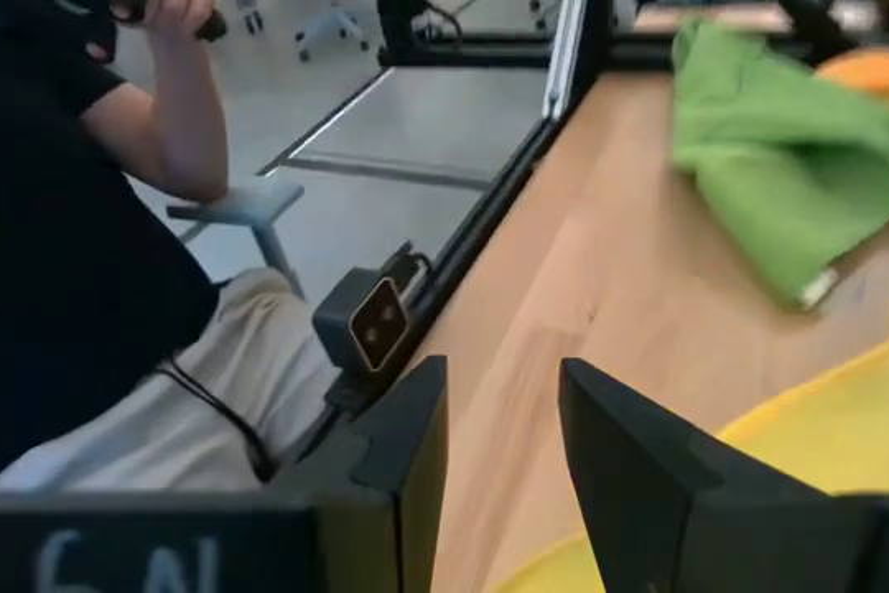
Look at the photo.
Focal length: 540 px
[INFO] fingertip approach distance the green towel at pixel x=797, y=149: 282 mm
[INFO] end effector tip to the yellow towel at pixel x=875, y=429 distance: 228 mm
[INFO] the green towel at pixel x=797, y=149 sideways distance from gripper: right by 215 mm
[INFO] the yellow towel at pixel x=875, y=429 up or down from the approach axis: down
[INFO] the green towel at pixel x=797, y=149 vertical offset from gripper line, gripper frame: up by 22 mm
